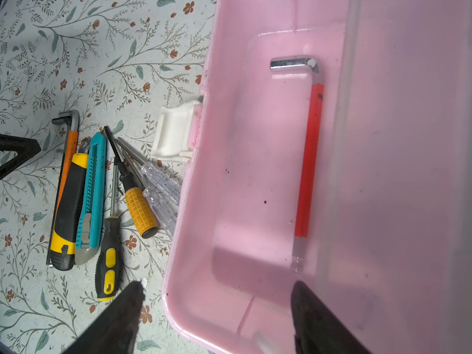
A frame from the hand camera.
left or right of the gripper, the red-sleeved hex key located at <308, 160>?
right

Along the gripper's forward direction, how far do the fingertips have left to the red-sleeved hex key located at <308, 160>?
approximately 4.1 in

